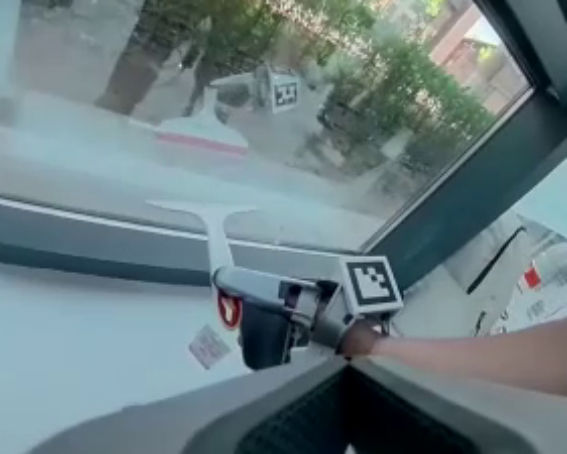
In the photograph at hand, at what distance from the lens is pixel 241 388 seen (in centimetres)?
8.7

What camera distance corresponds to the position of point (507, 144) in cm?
49.0

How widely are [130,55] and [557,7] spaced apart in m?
0.56

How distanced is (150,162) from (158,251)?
0.474 feet

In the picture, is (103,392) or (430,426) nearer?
(430,426)

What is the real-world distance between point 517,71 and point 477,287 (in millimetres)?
489

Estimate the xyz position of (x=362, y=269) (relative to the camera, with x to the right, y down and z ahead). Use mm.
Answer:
(85, 48, 324)

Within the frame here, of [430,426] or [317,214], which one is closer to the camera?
[430,426]

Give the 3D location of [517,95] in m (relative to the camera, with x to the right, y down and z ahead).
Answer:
(0.458, -0.264, 0.459)

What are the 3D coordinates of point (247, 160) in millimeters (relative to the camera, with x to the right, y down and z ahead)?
(-62, -109, 501)

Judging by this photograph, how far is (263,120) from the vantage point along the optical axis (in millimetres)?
447

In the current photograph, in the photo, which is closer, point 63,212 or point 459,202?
point 63,212

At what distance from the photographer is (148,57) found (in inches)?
13.57

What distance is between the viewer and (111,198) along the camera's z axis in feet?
1.63

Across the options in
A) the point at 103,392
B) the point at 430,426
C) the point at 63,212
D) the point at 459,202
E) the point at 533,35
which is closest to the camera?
the point at 430,426

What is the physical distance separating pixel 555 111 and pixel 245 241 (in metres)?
0.67

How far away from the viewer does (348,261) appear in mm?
325

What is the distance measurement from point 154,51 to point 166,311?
1.290 feet

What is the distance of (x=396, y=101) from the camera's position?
0.45 m

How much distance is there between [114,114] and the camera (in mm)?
393

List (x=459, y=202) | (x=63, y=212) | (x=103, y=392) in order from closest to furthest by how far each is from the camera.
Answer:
(x=103, y=392) → (x=63, y=212) → (x=459, y=202)

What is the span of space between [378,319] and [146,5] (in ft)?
1.45

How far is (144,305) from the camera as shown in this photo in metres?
0.49
